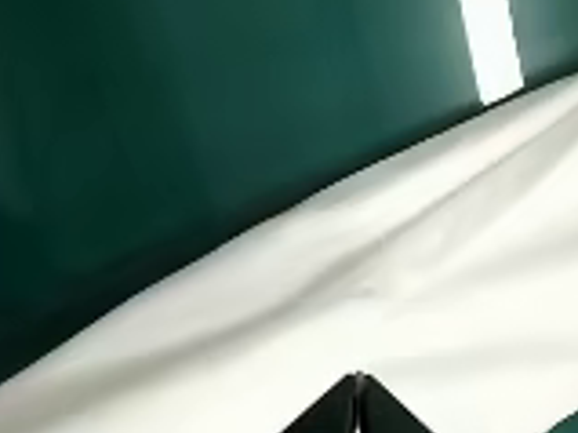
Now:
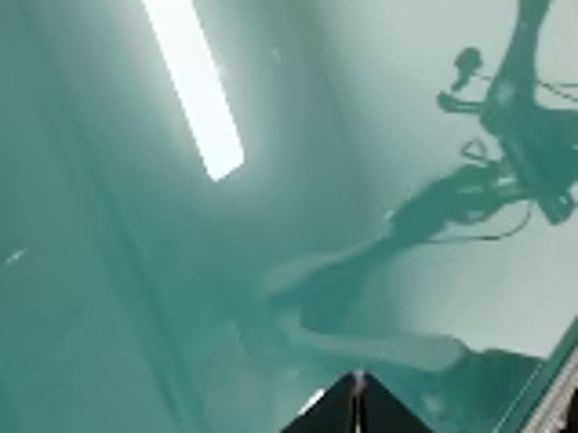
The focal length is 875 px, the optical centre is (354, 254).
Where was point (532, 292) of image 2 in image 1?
out of view
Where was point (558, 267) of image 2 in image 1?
out of view
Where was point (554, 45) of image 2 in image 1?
out of view
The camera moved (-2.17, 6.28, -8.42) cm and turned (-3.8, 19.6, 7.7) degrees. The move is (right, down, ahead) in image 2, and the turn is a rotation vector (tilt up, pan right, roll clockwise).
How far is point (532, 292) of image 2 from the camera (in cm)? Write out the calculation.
Match in image 1: out of view, so can't triangulate
Estimated depth ~ 71.6 cm
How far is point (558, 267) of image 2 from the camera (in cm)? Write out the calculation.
Match in image 1: out of view, so can't triangulate
Estimated depth ~ 74.8 cm
